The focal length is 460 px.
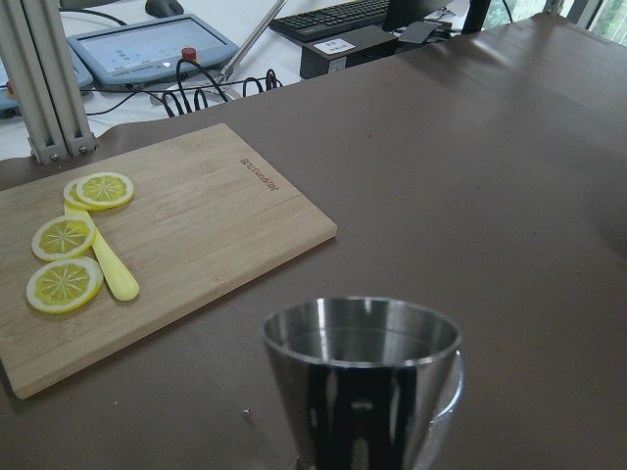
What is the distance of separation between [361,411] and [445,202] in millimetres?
430

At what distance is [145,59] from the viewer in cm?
90.5

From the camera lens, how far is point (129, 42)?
0.95 metres

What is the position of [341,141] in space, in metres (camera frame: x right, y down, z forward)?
(0.039, -0.137, 0.650)

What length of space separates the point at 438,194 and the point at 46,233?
0.45 m

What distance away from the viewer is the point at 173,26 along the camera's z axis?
101.9cm

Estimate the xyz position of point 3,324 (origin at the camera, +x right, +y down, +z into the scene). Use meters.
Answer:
(-0.258, 0.072, 0.377)

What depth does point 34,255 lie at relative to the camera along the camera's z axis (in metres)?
0.43

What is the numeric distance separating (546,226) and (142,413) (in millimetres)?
500

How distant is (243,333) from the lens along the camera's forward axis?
1.366ft

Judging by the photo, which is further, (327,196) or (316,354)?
(327,196)

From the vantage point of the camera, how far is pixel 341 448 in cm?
20.6

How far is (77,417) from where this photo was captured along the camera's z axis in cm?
35.0

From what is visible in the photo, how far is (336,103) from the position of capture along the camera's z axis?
2.370 feet

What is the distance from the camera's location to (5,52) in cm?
44.7

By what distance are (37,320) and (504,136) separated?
662 mm

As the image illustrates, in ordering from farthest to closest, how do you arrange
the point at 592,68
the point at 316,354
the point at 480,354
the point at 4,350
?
1. the point at 592,68
2. the point at 480,354
3. the point at 4,350
4. the point at 316,354

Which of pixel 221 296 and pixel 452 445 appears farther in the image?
pixel 221 296

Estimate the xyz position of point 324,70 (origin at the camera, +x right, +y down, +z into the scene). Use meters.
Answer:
(0.022, -0.342, 0.936)

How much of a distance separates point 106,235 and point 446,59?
2.372 ft

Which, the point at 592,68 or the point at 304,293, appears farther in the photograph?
the point at 592,68

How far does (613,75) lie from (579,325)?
713 millimetres

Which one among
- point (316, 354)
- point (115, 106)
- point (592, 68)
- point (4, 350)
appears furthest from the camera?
point (592, 68)
